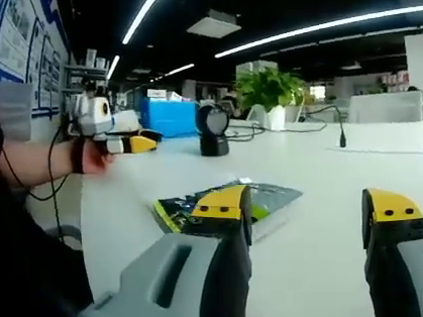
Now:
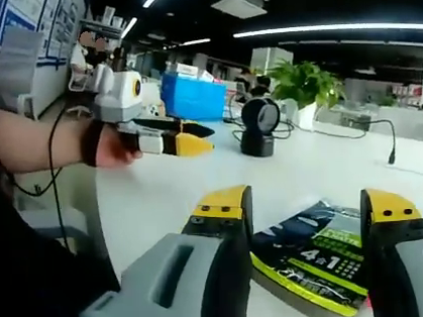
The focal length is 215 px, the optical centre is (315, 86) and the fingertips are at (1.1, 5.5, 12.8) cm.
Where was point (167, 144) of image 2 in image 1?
[125, 145]
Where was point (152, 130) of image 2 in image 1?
[116, 136]
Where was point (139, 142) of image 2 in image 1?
[107, 147]
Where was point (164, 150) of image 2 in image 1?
[124, 150]
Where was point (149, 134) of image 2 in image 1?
[113, 139]
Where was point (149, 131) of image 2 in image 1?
[114, 137]
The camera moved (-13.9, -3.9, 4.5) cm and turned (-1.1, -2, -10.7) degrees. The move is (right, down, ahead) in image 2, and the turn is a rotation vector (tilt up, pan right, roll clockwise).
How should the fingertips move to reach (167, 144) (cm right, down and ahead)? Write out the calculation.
In image 1: (125, 145)
Lens distortion: too large to triangulate
Depth ≈ 21.1 cm
Right of the camera ≈ -18.3 cm
Down from the camera ≈ 7.2 cm
From the fingertips = (right, down, depth) - fingertips = (-18.3, 7.2, 21.1) - (1.1, 5.5, 12.8) = (-19.4, 1.7, 8.3) cm
Between the fingers? no
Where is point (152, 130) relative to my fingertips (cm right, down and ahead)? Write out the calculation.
In image 1: (116, 136)
Lens distortion: too large to triangulate
Depth ≈ 21.7 cm
Right of the camera ≈ -21.3 cm
Down from the camera ≈ 5.8 cm
From the fingertips = (right, down, depth) - fingertips = (-21.3, 5.8, 21.7) - (1.1, 5.5, 12.8) = (-22.4, 0.3, 8.9) cm
Between the fingers? no
